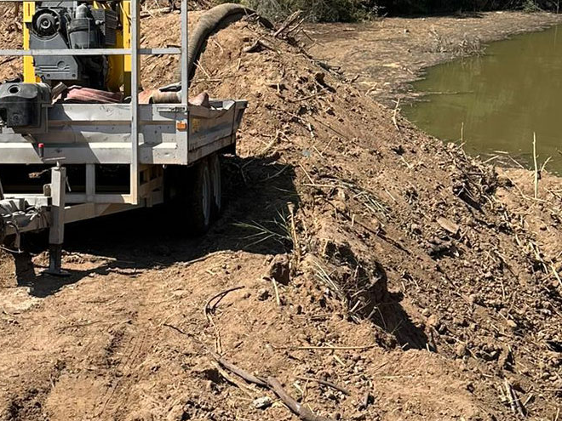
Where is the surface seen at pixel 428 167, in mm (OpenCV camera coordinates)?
(1544, -445, 11481)

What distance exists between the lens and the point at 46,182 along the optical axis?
8.23 metres

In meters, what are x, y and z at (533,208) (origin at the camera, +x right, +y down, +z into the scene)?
(2.69, -0.02, 11.73)

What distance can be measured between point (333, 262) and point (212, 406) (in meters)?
2.05

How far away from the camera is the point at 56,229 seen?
7313 millimetres

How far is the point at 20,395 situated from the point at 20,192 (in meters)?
2.58

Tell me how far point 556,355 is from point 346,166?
9.11ft

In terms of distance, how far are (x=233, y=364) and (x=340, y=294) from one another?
1091 mm

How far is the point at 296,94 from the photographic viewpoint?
1149 centimetres

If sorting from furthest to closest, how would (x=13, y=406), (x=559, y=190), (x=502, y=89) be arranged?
(x=502, y=89), (x=559, y=190), (x=13, y=406)

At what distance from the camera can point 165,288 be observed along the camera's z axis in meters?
7.44

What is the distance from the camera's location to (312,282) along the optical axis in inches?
278

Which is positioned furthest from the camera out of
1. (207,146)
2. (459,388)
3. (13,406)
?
(207,146)

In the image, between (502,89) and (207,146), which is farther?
(502,89)

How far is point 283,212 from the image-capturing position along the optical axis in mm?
8983

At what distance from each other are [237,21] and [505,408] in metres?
7.22

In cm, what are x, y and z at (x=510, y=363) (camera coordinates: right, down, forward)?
(168, 112, 808)

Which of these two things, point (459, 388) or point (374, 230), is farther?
point (374, 230)

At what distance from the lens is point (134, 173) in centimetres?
738

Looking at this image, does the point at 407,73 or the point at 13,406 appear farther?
the point at 407,73

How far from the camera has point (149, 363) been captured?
6.09 meters

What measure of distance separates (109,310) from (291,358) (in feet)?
4.30

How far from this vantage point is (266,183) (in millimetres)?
9646
